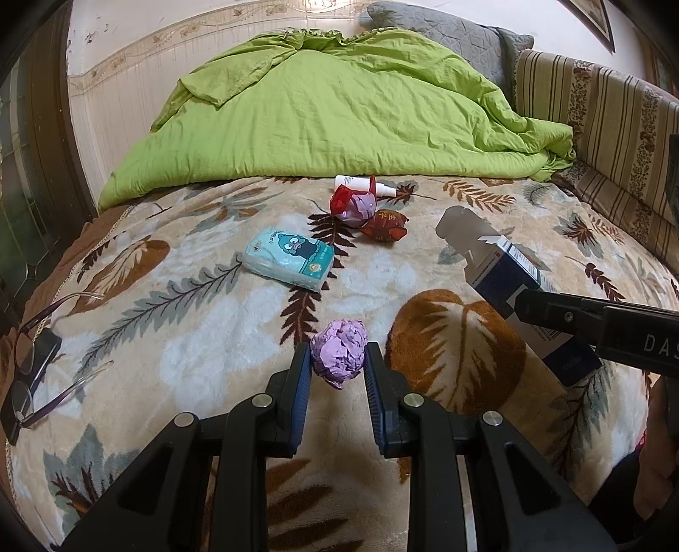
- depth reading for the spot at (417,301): 0.22 m.
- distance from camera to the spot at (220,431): 0.07 m.
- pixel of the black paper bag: Not in view.
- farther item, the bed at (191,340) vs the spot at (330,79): The spot at (330,79).
